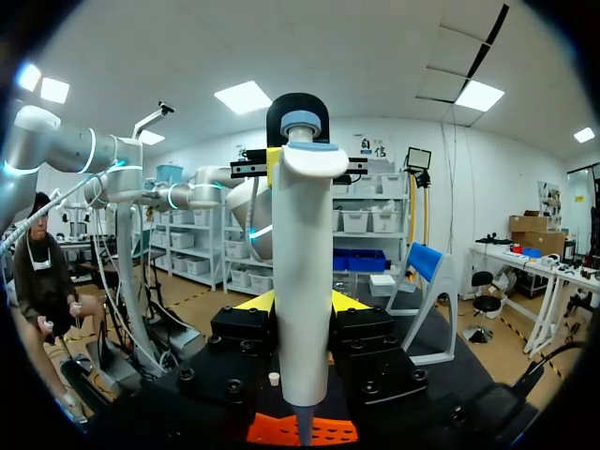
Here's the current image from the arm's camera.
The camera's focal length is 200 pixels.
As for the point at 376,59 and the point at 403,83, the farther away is the point at 403,83.
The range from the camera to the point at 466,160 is 7.1 ft.
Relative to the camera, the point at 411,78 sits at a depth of 5.0 ft.
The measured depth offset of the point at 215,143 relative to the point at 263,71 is 5.3 ft.
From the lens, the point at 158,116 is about 2.2 ft away.
